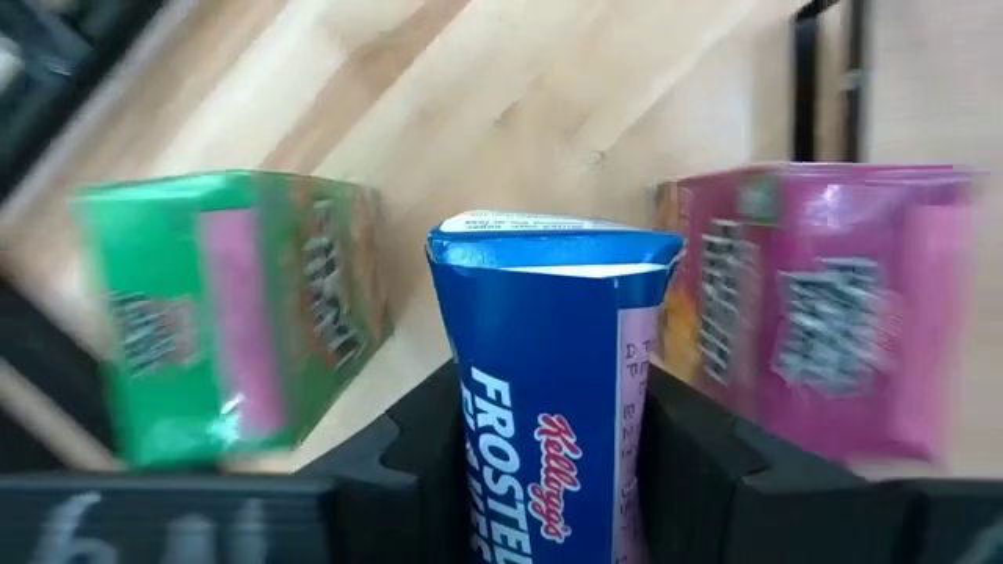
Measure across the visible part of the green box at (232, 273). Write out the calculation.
True size ≈ 6.7 cm
Edges: (221, 173), (253, 452)
Size in the image = √((253 - 221)² + (452 - 173)²) = 281 px
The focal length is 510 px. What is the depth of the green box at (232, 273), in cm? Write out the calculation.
Distance = focal length · true size / size in the image = 510 · 6.7 / 281 = 12.2 cm
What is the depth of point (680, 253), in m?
0.072
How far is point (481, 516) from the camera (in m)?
0.078
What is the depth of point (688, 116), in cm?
22.6
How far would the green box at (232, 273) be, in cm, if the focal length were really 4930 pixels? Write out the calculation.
Distance = focal length · true size / size in the image = 4930 · 6.7 / 281 = 117.5 cm
